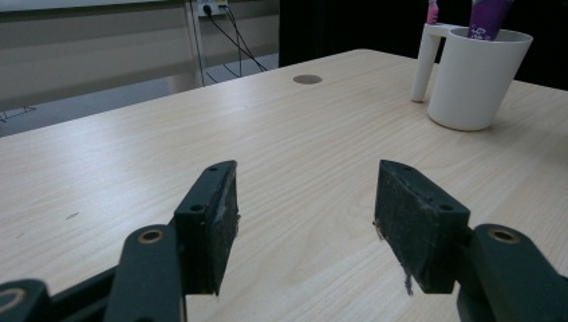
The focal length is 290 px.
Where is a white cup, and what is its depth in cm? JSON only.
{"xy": [480, 63], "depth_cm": 28.2}
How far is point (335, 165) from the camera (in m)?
0.275
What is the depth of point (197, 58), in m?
1.574
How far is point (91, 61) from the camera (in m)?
1.282
